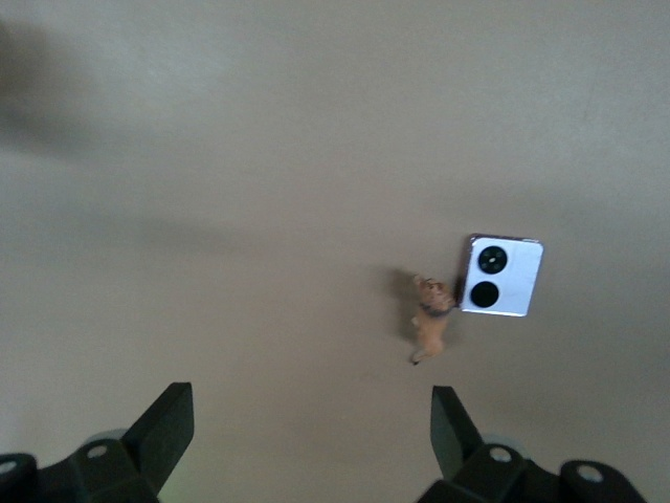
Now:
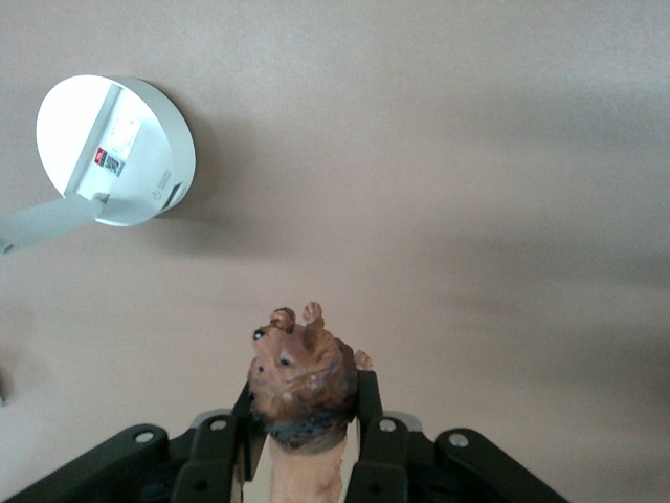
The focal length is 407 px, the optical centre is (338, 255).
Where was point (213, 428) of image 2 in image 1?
on the gripper
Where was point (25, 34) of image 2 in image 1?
out of view
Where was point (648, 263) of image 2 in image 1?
[354, 179]
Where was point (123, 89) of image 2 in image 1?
out of view
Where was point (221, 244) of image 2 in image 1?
[16, 138]
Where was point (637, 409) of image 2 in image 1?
[361, 308]
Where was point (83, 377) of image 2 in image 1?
out of view
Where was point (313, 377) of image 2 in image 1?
moved
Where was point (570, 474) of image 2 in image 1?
[318, 371]
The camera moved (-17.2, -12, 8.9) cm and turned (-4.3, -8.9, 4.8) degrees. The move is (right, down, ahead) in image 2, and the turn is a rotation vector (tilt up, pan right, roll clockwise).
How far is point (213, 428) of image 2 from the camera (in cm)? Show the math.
In image 1: it moves with the camera, so can't triangulate
Depth by eye: about 11.5 cm
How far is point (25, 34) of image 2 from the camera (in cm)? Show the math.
In image 1: out of view, so can't triangulate
Depth by eye: about 32.6 cm
